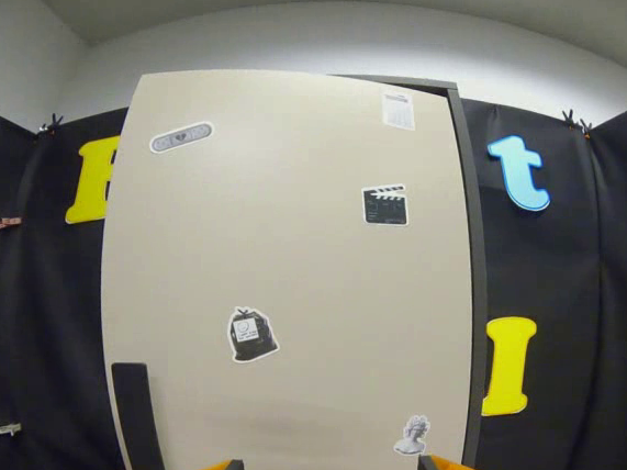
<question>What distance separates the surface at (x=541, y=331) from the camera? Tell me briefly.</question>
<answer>I'd say 769 millimetres.</answer>
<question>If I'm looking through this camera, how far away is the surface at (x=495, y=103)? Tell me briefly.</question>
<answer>About 943 millimetres from the camera.</answer>
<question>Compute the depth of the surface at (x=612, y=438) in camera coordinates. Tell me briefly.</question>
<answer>Roughly 581 millimetres.</answer>
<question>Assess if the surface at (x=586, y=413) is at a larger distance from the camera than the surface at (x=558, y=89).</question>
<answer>No.</answer>
